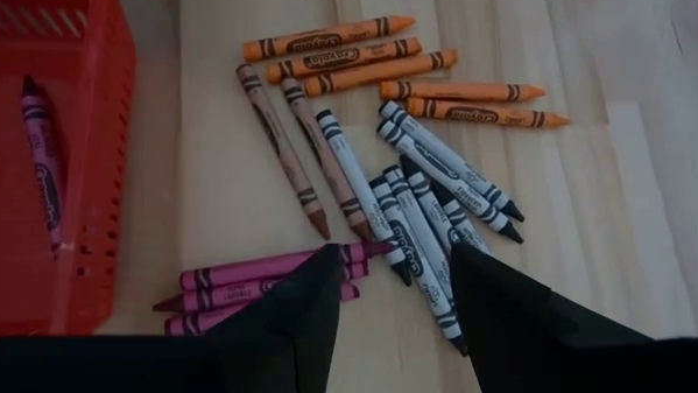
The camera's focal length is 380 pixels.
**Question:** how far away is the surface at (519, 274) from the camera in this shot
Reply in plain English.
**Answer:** About 83 millimetres from the camera.

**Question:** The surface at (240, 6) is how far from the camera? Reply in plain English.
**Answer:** About 194 millimetres from the camera.

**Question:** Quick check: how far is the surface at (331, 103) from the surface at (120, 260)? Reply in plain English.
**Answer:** I get 119 millimetres.

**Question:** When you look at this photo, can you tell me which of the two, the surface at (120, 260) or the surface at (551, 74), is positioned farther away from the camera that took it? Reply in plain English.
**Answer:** The surface at (551, 74) is deeper.

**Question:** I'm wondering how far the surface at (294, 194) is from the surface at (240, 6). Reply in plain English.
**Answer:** 101 millimetres or so.

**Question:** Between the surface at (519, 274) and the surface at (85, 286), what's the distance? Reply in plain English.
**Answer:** I get 128 millimetres.

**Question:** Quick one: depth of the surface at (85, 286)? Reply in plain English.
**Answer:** The surface at (85, 286) sits about 122 millimetres away.

